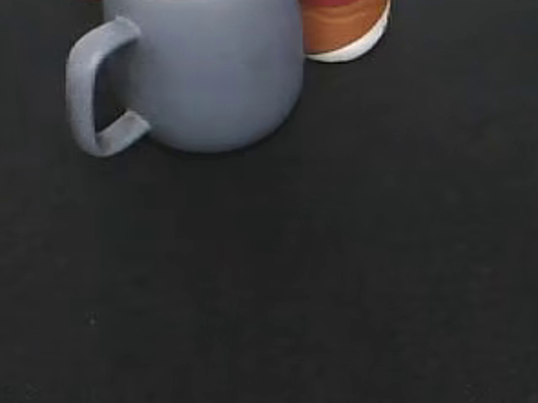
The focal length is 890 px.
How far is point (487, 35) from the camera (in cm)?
35.9
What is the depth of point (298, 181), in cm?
31.7
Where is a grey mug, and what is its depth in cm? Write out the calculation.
Position in the image: (192, 37)
Edge pixels: (82, 37), (301, 37)
Size in the image = 301 − 82 = 219 px
Real size ≈ 7.7 cm
Distance from the camera = focal length × real size ÷ size in the image = 890 × 7.7 ÷ 219 = 31.3 cm
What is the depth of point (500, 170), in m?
0.32
